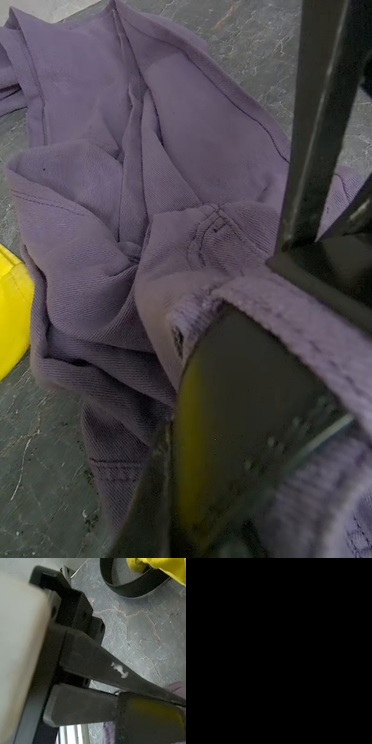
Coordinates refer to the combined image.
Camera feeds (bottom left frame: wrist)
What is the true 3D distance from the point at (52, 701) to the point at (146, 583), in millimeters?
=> 291 millimeters or so.
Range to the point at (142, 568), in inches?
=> The depth is 15.1 inches.
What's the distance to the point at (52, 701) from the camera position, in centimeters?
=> Estimated at 11.1 centimeters.
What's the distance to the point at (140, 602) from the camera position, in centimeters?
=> About 37.1 centimeters.
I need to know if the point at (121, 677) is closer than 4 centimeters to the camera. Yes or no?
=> no
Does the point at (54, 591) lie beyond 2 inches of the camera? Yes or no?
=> yes
